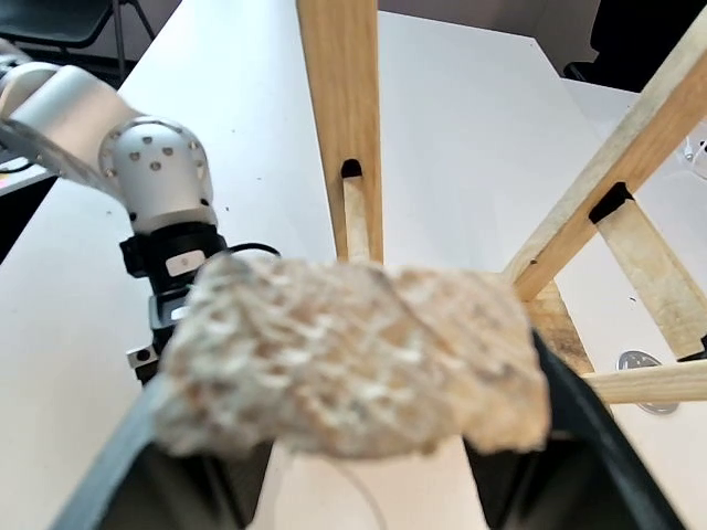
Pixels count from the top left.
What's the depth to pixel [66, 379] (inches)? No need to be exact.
Roughly 9 inches from the viewpoint.

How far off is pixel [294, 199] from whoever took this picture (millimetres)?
It's 343 millimetres away.

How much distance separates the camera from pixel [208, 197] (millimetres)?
Close to 222 millimetres.

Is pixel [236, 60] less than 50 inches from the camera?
yes

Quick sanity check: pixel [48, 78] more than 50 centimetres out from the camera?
no

